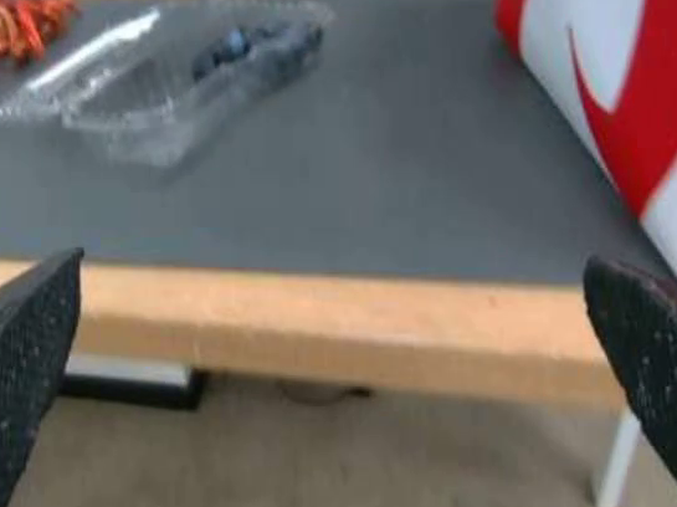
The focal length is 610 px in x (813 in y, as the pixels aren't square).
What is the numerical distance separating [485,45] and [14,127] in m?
0.373

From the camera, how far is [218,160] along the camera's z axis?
38.3 centimetres

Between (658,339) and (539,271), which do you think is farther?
(539,271)

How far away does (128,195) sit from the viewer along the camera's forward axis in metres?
0.357

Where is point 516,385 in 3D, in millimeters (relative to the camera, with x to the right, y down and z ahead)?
(77, 44, 274)

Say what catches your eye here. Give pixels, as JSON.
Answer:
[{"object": "takeout container", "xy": [180, 77]}]

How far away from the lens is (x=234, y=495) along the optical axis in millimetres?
1141

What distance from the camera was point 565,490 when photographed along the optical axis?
3.784ft

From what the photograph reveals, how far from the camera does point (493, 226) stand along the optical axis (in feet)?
1.079

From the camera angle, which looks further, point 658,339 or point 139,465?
point 139,465

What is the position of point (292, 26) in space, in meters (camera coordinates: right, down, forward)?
(-0.038, -0.136, 0.479)

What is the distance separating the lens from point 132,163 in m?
0.383

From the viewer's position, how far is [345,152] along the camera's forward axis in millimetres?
387

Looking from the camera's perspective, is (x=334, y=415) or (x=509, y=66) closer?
(x=509, y=66)

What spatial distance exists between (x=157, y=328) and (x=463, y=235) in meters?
0.162

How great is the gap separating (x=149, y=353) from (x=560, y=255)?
20.8cm

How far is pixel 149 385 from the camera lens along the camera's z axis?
1270 millimetres

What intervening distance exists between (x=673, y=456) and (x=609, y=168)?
0.265 metres
